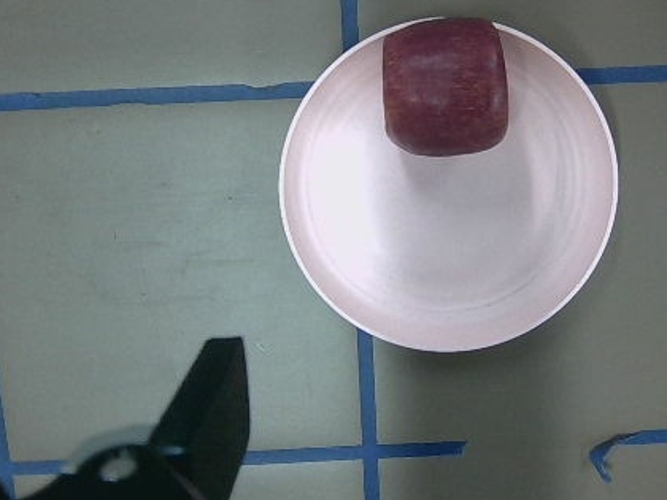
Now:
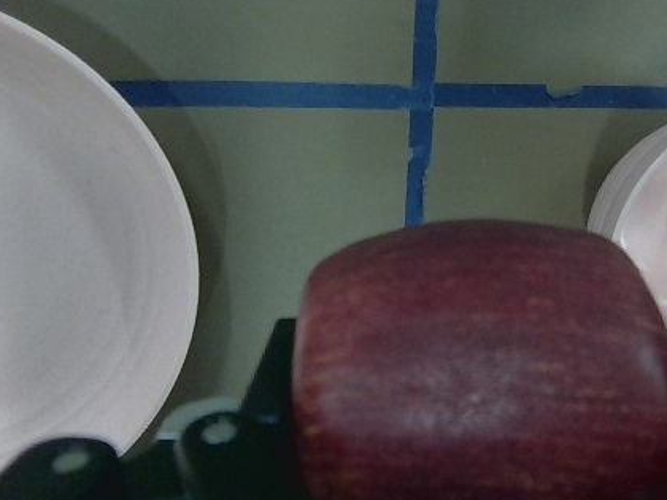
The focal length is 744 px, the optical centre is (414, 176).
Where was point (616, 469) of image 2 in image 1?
moved
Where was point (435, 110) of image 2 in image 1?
out of view
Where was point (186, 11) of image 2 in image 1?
[600, 26]
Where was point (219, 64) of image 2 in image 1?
[619, 56]
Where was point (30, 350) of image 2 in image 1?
[506, 238]
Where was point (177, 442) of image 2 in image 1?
on the gripper
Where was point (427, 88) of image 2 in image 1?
out of view
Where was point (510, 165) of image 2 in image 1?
out of view
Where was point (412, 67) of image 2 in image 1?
out of view
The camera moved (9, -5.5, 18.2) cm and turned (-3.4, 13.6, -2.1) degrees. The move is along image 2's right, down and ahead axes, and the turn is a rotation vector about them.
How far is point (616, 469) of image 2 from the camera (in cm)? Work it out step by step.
In image 1: it moved, so can't triangulate
Depth ≈ 11.8 cm
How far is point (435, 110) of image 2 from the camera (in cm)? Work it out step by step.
In image 1: out of view, so can't triangulate
Depth ≈ 30.2 cm
